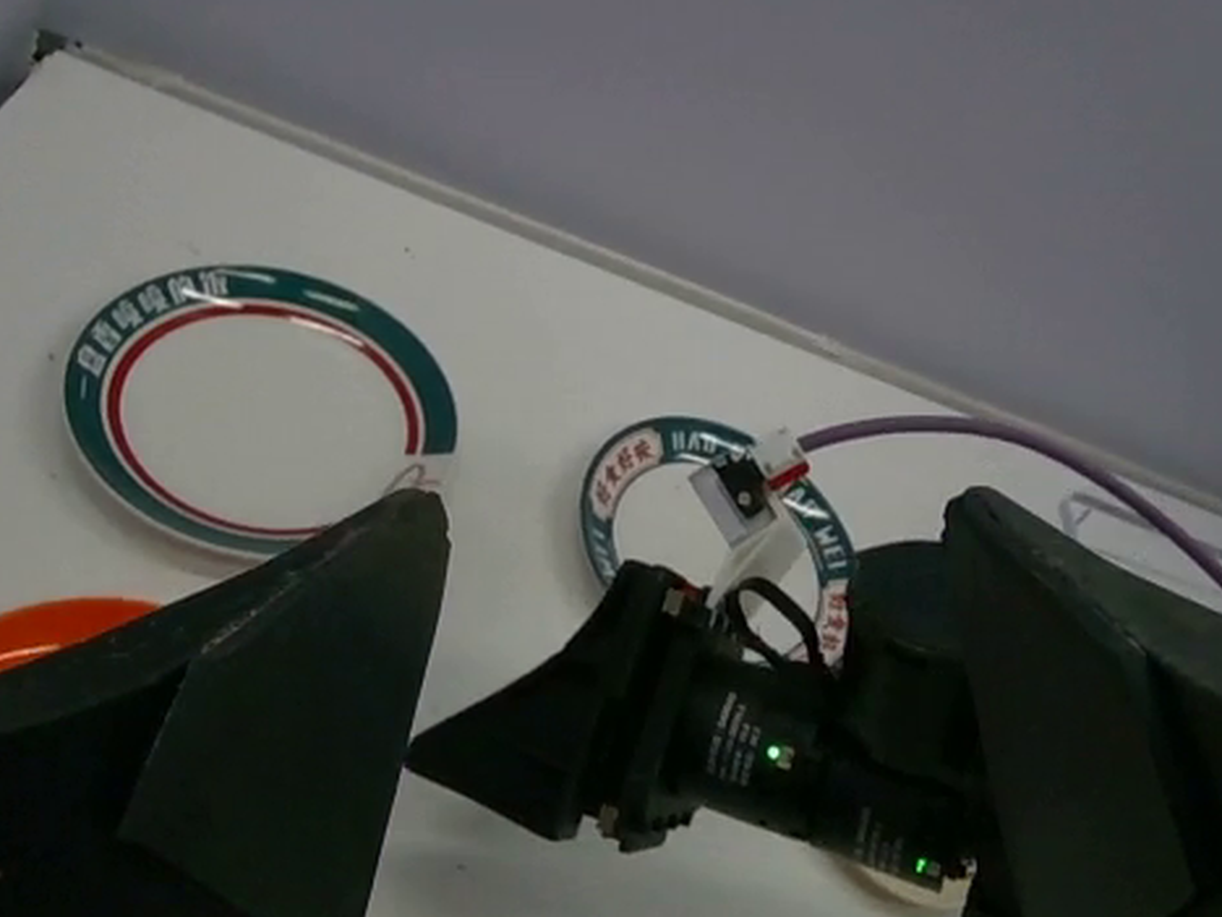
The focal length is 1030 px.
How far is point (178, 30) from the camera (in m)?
0.685
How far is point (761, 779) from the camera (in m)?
0.345
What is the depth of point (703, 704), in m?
0.352
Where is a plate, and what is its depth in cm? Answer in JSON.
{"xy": [249, 406], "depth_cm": 55.0}
